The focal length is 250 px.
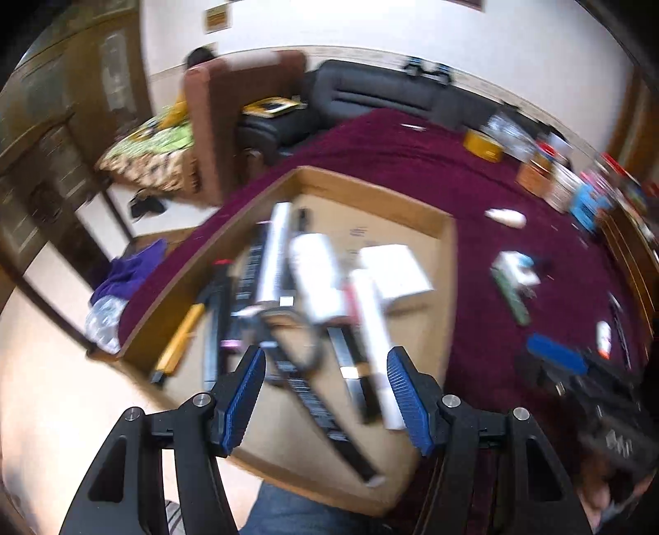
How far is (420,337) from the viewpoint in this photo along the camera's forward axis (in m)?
0.21

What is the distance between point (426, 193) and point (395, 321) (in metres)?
0.25

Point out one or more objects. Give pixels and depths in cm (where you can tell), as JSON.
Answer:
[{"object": "yellow pen", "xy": [177, 342], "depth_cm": 17.6}, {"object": "cardboard tray", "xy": [371, 194], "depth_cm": 29.3}, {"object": "white charger", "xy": [396, 268], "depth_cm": 21.7}, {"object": "tape roll", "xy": [288, 329], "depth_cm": 20.1}, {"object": "wooden chair", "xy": [62, 231]}, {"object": "white bottle", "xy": [317, 280], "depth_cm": 19.5}]

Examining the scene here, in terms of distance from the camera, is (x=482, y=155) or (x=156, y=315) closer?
(x=156, y=315)

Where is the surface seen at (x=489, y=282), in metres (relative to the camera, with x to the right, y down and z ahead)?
(0.199, -0.002, 0.259)

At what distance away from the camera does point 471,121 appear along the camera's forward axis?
3.545ft

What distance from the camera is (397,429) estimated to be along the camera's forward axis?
146mm

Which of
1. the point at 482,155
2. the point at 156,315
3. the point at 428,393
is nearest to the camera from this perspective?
the point at 428,393

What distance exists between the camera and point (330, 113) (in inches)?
52.51

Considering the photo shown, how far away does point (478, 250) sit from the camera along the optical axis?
0.29m

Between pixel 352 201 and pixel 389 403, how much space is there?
0.801 ft

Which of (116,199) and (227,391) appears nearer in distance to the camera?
(227,391)

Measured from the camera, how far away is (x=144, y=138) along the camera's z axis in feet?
4.34

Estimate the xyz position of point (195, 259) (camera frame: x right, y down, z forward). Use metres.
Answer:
(-0.111, -0.020, 0.195)

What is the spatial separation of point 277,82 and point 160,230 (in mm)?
1206

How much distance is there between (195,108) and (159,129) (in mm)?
750

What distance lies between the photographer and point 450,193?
0.37m

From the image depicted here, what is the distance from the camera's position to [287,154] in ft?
3.82
